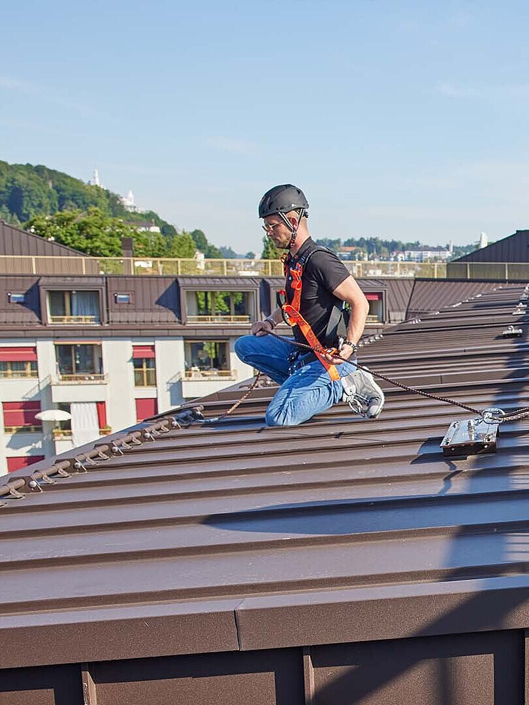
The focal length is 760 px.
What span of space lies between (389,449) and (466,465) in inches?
25.7

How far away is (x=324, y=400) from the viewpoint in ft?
18.8

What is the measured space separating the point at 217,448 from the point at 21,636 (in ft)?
9.06

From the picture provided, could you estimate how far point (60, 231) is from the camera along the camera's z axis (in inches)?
2467

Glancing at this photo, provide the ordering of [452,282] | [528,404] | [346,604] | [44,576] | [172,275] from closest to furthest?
[346,604], [44,576], [528,404], [452,282], [172,275]

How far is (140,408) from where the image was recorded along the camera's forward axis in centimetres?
3703

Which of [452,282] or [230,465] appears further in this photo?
[452,282]

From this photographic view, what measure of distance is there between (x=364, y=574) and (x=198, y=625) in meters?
0.62

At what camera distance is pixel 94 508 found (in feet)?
13.1

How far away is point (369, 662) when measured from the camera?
2.55 m

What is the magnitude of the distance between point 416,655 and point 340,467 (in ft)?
5.87

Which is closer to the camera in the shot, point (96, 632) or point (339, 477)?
point (96, 632)

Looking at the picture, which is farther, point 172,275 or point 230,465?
point 172,275

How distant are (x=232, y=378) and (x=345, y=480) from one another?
109 ft

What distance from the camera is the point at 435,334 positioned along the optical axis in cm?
1212

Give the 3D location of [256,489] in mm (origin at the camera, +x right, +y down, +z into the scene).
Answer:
(-43, 720, 4000)

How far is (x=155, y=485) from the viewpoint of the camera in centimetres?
436

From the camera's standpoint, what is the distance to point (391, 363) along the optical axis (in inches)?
342

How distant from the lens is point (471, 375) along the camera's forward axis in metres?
6.70

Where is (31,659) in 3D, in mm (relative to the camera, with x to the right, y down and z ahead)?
(-786, 1035, 2570)

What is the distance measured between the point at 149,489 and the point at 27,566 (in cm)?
113

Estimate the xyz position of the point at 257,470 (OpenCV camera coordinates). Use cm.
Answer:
(-4, 69, 443)

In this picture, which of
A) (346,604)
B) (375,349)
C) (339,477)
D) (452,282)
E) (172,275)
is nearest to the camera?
(346,604)
